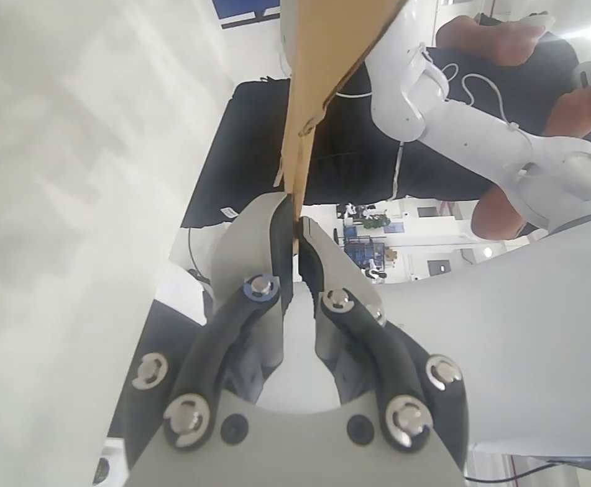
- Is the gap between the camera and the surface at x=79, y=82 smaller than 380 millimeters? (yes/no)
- Yes.
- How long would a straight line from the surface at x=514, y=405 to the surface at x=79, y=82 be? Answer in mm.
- About 508 millimeters.
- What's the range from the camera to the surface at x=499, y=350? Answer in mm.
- About 314 millimeters.
